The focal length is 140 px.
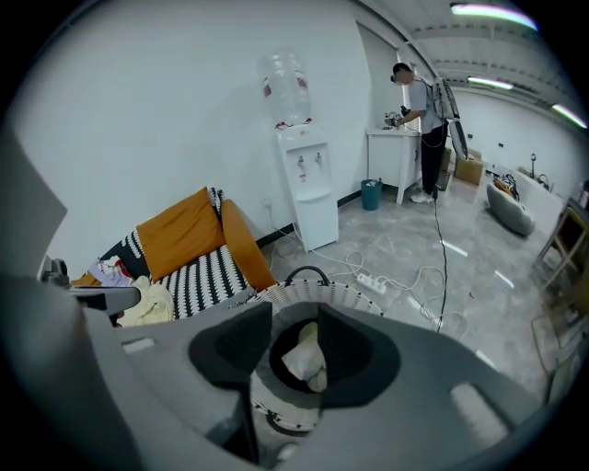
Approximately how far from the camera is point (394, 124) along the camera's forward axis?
3.787 ft

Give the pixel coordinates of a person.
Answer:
[425,119]

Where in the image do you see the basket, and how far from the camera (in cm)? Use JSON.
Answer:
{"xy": [313, 293], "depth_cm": 44.3}

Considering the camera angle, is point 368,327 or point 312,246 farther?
point 312,246

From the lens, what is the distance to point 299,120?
0.652 m

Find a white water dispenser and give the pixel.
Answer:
(309,189)

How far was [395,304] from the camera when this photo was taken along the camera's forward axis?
0.619 meters

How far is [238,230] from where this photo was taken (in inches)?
19.81

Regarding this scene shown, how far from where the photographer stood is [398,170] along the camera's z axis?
1194 millimetres

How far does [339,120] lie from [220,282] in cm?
153.0

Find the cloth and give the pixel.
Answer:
(309, 360)

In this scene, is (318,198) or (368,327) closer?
(368,327)

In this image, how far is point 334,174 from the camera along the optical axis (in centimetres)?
130.0

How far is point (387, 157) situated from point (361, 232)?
36.11 inches

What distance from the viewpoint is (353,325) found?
65 mm

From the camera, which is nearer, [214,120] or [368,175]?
[214,120]

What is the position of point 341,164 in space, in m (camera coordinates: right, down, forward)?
(0.462, -0.723, 1.284)

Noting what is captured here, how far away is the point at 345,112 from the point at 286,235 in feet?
4.325

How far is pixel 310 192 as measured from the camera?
81.3cm

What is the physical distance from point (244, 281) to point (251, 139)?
2.888 feet

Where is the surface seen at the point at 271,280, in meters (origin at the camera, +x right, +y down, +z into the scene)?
(-0.099, 0.176, 0.529)
